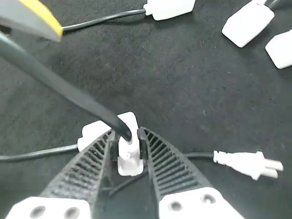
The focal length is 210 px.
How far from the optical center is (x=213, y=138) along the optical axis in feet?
0.639

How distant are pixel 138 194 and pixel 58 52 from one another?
0.555 feet

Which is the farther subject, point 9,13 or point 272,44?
point 272,44

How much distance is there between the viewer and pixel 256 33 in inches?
8.40

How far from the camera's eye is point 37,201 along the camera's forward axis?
7.4 centimetres

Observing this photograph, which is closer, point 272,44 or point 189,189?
point 189,189

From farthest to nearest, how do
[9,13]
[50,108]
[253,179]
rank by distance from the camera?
[50,108]
[253,179]
[9,13]

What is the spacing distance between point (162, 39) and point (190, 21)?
41 mm

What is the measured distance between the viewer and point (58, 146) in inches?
7.72

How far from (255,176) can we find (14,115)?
0.230 metres

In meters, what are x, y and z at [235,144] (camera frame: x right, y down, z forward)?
(0.086, 0.035, 0.193)

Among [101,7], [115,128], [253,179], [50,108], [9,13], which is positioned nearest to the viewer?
[115,128]

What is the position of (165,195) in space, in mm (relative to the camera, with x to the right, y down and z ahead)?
(8, 35, 81)

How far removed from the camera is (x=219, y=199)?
7.6cm

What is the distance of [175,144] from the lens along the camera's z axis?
0.194 metres

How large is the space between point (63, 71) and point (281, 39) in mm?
223

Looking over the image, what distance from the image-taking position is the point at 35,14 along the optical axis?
135 millimetres

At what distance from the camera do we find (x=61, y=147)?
0.195m

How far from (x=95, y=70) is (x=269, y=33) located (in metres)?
0.196

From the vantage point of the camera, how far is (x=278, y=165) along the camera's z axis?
0.167m

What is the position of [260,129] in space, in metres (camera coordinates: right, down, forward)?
(0.111, 0.022, 0.196)

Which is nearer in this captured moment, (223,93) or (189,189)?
(189,189)

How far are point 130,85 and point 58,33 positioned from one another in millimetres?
85
